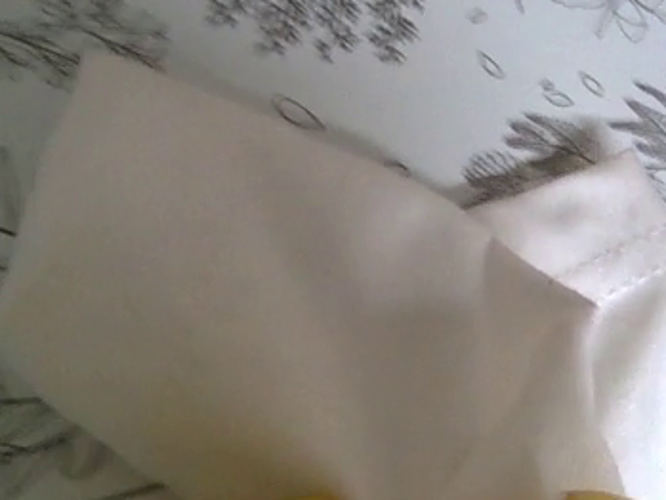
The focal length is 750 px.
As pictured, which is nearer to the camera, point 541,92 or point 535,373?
point 535,373

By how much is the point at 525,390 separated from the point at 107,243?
0.199ft

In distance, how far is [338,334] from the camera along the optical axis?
0.100 metres

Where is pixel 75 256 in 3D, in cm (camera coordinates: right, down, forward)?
(-3.1, 0.1, 9.4)

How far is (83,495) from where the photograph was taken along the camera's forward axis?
0.094 m

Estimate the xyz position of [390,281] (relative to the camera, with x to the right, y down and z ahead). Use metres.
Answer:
(0.008, 0.004, 0.104)

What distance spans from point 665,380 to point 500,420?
0.043 meters

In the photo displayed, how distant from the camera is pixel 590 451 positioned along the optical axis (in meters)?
0.108

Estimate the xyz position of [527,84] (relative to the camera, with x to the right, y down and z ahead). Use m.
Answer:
(0.037, -0.031, 0.137)

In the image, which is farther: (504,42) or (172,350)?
(504,42)

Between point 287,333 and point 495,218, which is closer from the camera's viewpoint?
point 287,333

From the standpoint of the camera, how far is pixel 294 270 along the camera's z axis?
0.326ft

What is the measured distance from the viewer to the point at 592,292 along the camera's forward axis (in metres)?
0.126

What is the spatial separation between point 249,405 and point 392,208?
0.111 feet

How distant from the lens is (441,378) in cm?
10.3

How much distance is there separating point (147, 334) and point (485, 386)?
47 mm

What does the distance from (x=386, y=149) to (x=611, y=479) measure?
6.4 centimetres

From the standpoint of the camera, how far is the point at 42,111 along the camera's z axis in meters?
0.102

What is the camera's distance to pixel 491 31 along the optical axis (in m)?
0.135

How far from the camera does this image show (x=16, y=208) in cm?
9.8

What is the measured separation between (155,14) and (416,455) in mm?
72
